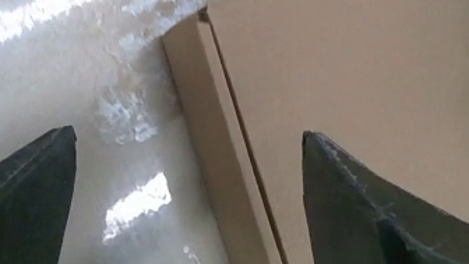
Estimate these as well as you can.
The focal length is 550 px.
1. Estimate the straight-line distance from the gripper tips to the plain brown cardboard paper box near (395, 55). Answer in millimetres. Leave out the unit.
124
